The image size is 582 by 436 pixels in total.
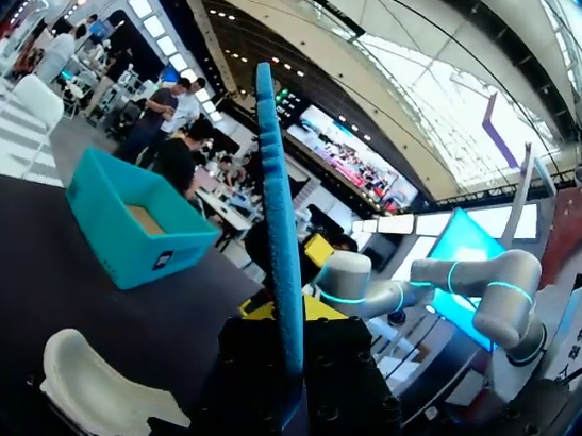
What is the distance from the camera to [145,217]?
0.653 metres

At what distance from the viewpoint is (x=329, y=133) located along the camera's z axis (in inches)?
253.70

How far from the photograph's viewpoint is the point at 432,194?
5729mm

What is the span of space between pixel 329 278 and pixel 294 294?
0.403 metres

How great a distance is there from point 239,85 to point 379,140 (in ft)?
16.538

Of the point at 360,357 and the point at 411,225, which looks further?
the point at 411,225

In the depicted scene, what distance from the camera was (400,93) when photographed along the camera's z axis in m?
4.216

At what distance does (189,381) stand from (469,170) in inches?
237.25

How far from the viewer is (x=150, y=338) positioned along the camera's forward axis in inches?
11.58

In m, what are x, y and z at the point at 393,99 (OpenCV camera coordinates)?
(2.438, -2.835, 4.455)

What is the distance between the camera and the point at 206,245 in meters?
0.655

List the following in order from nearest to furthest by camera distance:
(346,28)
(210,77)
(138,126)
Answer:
(138,126) < (346,28) < (210,77)

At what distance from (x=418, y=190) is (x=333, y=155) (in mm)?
2844

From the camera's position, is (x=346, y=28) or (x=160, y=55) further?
(x=160, y=55)

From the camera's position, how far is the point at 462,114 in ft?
11.125

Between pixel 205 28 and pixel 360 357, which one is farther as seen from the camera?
pixel 205 28

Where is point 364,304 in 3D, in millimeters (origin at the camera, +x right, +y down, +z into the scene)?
(158, 190, 446)

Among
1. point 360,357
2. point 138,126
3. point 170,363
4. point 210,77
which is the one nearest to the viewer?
point 360,357

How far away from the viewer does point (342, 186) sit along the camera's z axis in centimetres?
679.0

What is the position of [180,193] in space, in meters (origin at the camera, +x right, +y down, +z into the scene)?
(-0.852, -0.185, 1.577)

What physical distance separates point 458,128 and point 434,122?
60.4cm

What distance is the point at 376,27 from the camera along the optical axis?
3.347 metres

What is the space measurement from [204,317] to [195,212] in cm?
35.1
